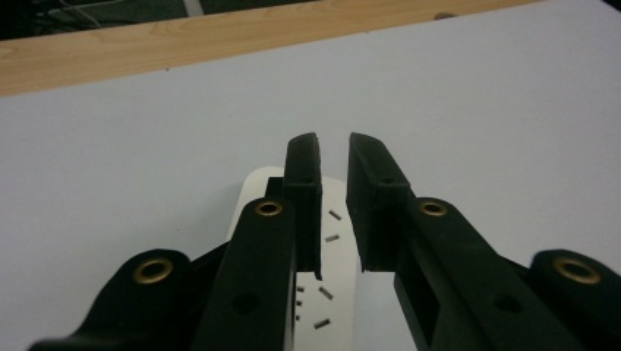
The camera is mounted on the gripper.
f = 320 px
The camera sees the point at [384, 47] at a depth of 0.328 m.
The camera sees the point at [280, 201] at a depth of 0.075 m.
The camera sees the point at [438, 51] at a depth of 0.337 m.
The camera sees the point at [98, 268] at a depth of 0.171 m.
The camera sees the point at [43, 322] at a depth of 0.154 m.
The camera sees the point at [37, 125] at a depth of 0.217 m.
